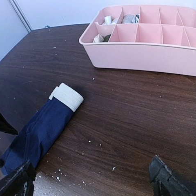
Please give the horizontal and the vertical move that line up the jaws with the grey cloth roll at 131,18. -> Slide 124 mm right and 162 mm up.
Is the gripper going to be short of the grey cloth roll at 131,18 even after moving 700 mm in the direction it points? Answer yes or no. -> No
